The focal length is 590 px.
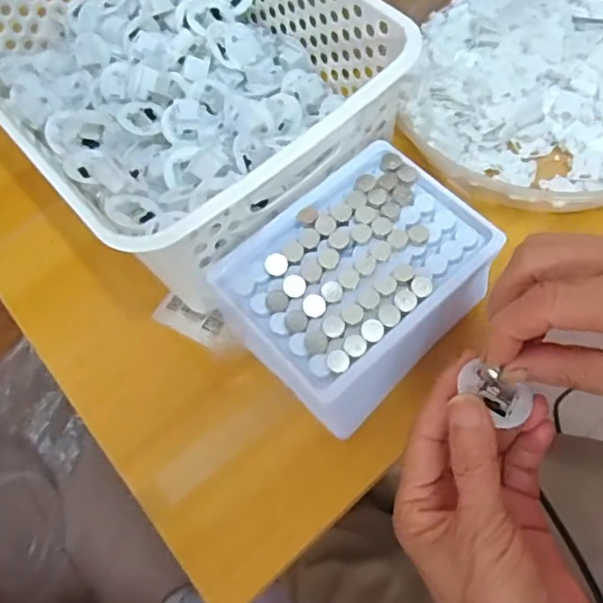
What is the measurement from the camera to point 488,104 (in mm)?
418

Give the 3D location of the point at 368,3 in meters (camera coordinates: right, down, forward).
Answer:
(0.040, -0.175, 0.344)

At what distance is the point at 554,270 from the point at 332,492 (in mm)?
184

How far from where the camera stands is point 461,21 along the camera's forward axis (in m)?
0.454

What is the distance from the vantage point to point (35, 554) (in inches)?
33.12

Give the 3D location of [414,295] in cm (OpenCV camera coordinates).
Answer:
(5.7, -0.3, 29.6)

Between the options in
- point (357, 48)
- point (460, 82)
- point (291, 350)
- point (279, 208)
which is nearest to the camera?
point (291, 350)

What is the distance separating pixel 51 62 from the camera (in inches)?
17.69

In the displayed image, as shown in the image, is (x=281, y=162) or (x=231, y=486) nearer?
(x=281, y=162)

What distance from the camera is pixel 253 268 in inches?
12.62

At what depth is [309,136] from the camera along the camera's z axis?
0.996 ft

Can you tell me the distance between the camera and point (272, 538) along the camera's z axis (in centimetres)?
32.6

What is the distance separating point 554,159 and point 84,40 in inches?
13.83

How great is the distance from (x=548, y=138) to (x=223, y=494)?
12.70 inches

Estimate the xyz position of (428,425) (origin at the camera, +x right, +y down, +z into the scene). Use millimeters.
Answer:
(57, 55, 263)

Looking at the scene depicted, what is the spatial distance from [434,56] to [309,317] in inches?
10.11

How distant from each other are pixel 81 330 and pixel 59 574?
1.888 ft

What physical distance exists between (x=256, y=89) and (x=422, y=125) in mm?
120

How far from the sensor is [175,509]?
1.105 ft

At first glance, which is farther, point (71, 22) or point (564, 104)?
point (71, 22)

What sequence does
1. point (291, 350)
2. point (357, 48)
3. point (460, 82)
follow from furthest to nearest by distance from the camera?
point (460, 82)
point (357, 48)
point (291, 350)

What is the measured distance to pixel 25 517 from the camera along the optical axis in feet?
2.871

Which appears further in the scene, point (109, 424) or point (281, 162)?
point (109, 424)
